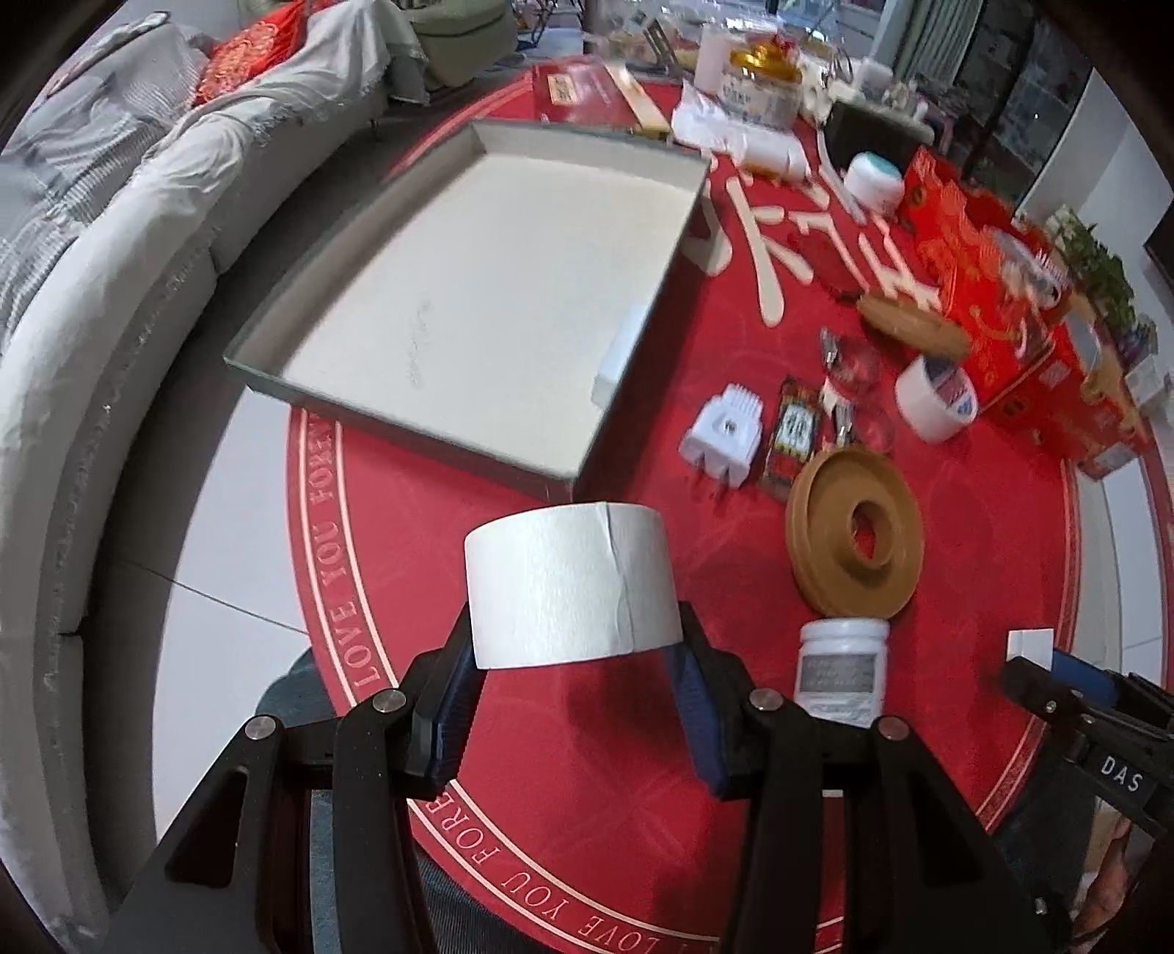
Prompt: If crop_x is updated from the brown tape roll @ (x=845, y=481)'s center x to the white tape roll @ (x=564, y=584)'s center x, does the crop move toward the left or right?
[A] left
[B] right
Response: A

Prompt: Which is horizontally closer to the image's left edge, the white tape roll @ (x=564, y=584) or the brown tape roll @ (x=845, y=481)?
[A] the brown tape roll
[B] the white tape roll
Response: B

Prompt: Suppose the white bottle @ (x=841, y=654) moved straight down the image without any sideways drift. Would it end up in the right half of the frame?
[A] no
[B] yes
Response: B

